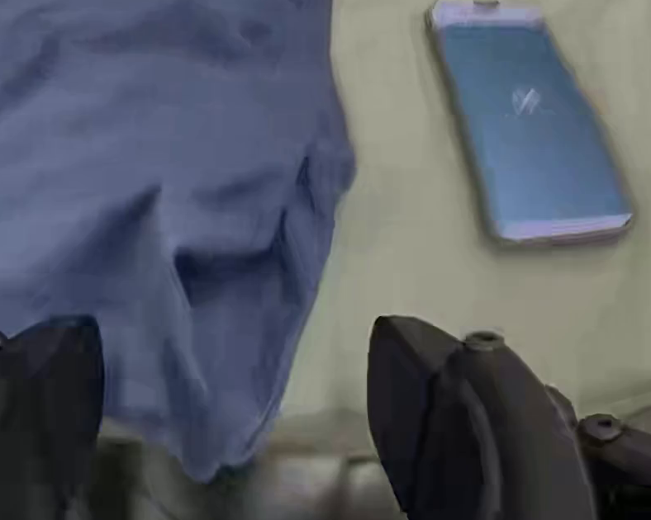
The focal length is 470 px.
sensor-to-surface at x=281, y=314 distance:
16.1 centimetres
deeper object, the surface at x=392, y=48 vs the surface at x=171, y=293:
The surface at x=392, y=48
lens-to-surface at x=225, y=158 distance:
17.7 centimetres
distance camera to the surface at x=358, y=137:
20.7 centimetres
